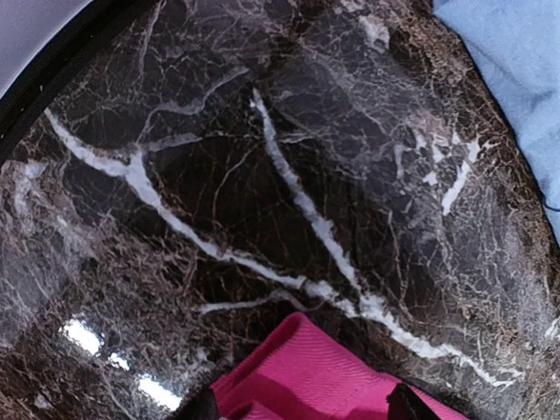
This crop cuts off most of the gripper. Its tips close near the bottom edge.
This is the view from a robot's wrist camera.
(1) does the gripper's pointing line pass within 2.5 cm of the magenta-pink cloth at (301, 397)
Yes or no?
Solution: Yes.
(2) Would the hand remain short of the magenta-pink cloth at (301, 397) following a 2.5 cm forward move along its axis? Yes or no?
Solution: No.
